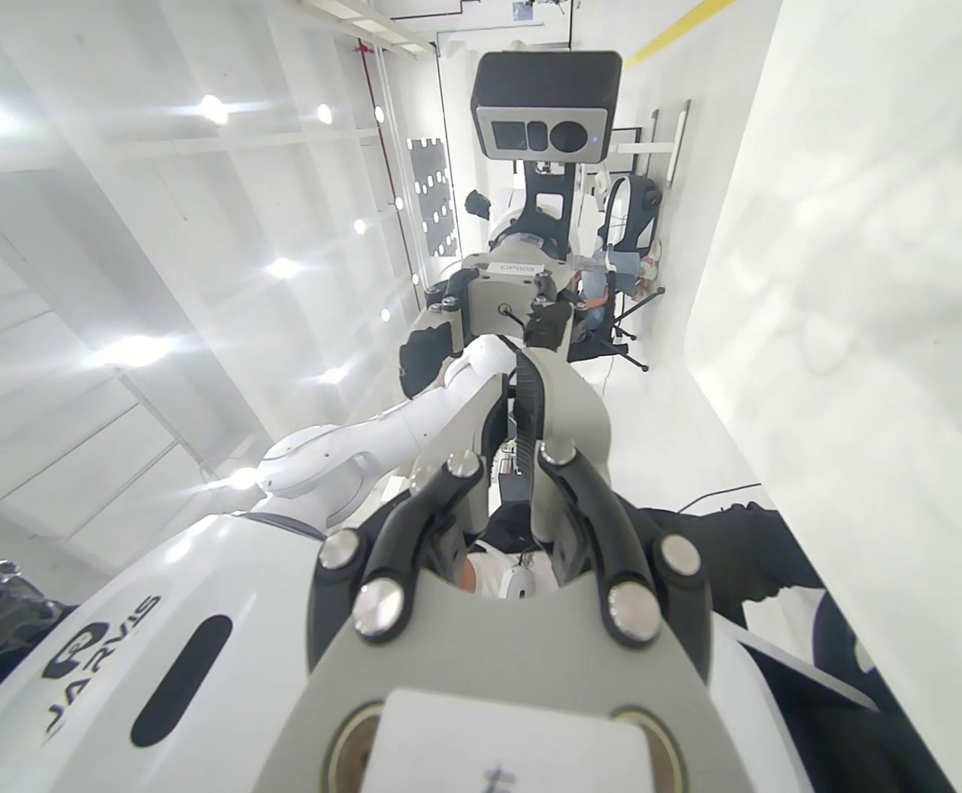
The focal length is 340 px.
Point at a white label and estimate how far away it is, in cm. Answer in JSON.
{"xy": [436, 742], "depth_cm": 4.5}
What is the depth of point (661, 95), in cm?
251.0
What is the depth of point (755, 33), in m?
1.465
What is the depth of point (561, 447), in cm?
8.6
